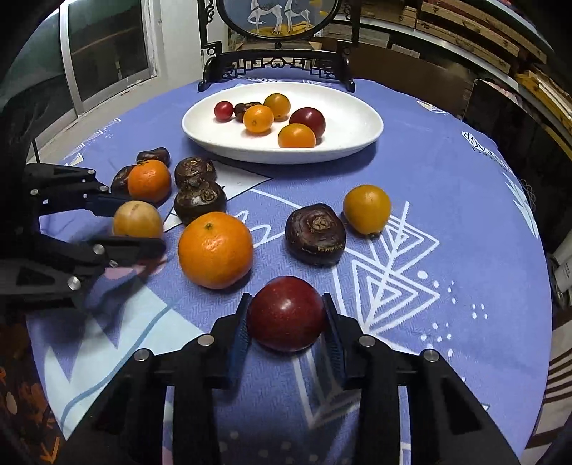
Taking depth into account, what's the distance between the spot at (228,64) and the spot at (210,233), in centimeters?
58.1 centimeters
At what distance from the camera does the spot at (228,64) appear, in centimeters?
42.9 centimeters
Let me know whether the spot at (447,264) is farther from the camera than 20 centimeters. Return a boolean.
false
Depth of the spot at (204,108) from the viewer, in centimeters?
25.9 centimeters
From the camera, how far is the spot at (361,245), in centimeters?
15.6 centimeters
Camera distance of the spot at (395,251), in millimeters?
153 millimeters
